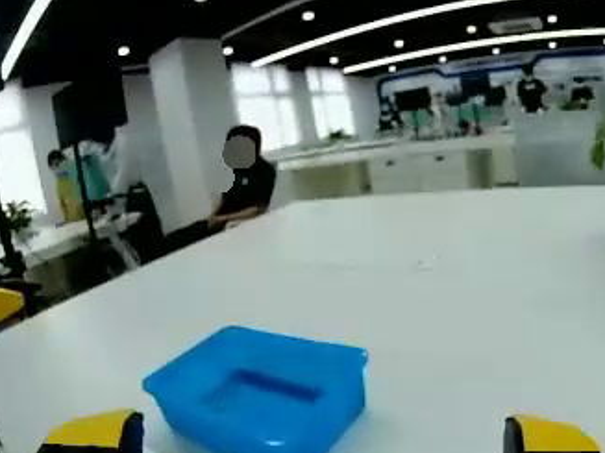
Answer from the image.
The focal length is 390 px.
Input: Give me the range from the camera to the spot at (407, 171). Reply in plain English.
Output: From the viewpoint of this photo, the spot at (407, 171) is 280.3 cm away.
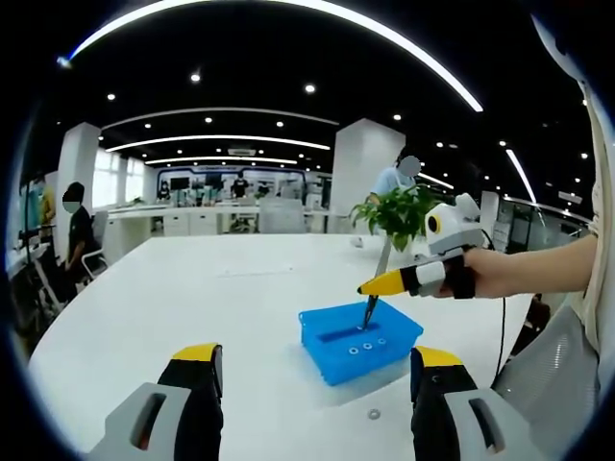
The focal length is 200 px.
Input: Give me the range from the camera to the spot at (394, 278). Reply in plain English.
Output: From the viewpoint of this photo, the spot at (394, 278) is 21.3 cm away.
